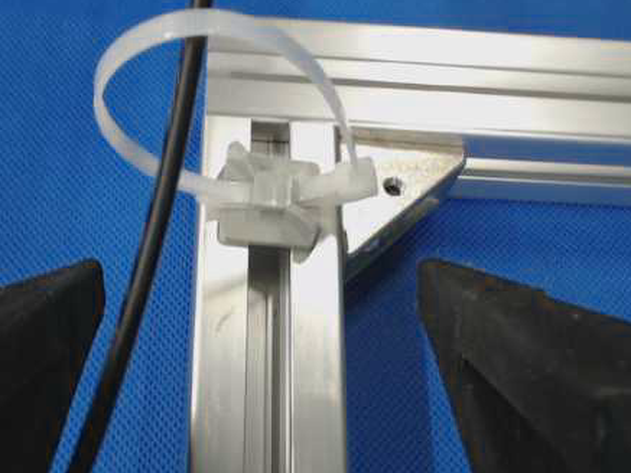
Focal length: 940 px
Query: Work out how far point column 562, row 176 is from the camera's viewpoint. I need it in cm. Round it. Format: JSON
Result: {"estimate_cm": 22}
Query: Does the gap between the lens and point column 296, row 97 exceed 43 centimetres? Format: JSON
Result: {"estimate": false}
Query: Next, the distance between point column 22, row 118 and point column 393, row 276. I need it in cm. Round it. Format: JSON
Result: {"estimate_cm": 10}
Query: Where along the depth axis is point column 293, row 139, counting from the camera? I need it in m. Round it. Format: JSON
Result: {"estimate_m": 0.21}
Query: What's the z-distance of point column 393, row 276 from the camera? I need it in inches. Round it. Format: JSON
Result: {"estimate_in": 9}
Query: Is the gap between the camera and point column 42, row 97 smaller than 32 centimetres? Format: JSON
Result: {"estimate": true}
